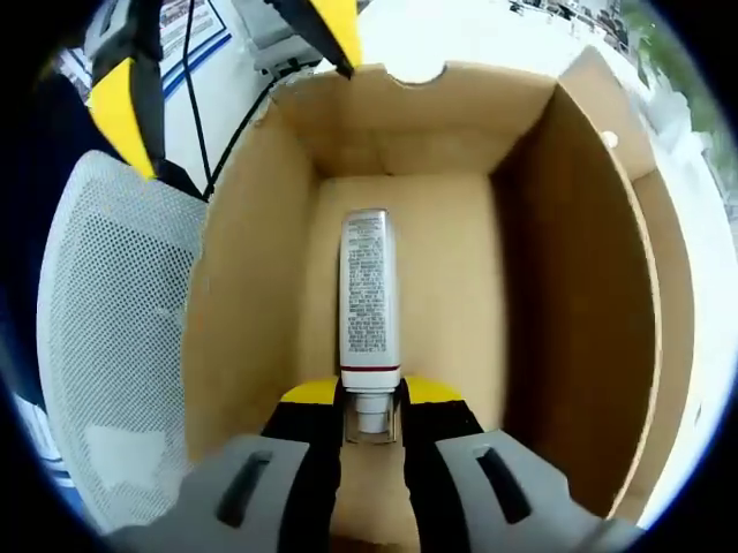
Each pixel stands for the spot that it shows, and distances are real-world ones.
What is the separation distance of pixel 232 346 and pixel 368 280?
70 millimetres

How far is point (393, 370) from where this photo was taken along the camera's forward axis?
105 millimetres

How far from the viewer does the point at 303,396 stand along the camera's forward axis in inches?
3.36

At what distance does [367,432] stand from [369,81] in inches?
6.82

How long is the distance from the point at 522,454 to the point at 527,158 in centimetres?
15.4

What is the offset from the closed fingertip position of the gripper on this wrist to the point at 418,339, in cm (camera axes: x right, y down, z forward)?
(1.6, -1.7, 0.4)

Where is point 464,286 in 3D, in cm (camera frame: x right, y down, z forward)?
(5.5, 0.8, 13.5)

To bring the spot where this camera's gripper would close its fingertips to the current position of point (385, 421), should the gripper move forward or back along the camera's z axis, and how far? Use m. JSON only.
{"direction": "back", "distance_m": 0.024}

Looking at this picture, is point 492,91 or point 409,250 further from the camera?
point 409,250

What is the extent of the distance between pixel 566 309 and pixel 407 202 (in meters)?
0.118

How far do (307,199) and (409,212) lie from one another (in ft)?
0.225

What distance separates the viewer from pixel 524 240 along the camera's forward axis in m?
0.134

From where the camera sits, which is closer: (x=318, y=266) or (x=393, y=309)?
(x=393, y=309)

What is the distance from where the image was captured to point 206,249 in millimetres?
73

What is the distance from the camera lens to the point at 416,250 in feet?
0.485

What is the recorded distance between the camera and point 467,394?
116 mm

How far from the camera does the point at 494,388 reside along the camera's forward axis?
0.114m

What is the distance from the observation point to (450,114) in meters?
0.106

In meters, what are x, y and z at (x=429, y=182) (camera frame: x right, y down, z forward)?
(0.042, -0.063, 0.159)

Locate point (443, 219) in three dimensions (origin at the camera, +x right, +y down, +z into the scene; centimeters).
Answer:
(4.8, -3.4, 15.1)

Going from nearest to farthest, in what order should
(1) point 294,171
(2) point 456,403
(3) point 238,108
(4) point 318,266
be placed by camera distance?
(2) point 456,403 < (1) point 294,171 < (4) point 318,266 < (3) point 238,108

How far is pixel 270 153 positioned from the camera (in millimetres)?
105

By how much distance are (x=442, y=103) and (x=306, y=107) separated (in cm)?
7.2

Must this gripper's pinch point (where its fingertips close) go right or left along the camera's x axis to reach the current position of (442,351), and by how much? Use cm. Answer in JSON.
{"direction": "right", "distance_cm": 2.9}

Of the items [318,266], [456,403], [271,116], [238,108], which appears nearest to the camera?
[456,403]

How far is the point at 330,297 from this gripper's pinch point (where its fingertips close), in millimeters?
58

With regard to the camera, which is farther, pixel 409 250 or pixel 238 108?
pixel 238 108
